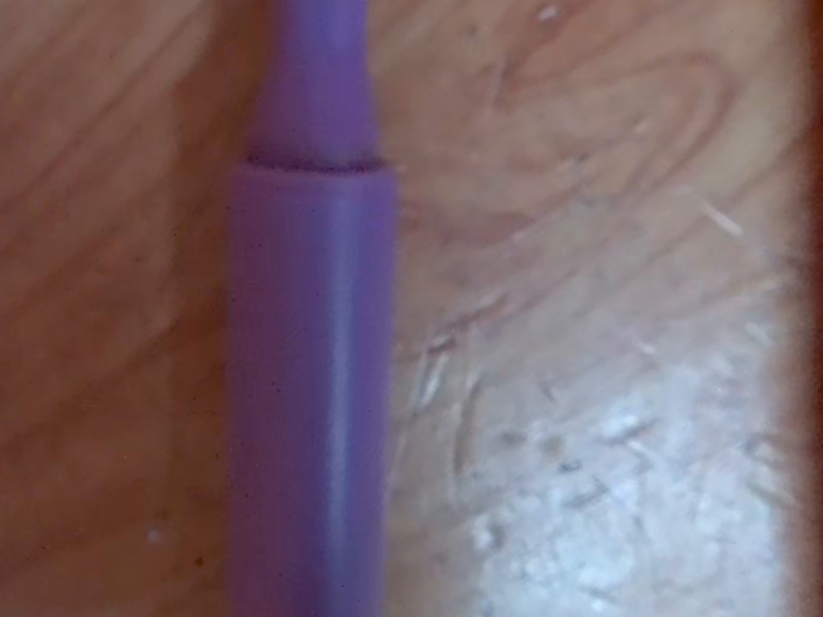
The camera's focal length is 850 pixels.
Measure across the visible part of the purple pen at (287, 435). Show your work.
True span ≈ 1.4 cm
Opposite edges: (230, 434), (384, 438)
Apparent span = √((384 − 230)² + (438 − 434)²) = 154 px
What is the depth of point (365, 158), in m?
0.072
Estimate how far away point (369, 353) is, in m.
0.074
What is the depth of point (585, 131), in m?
0.082
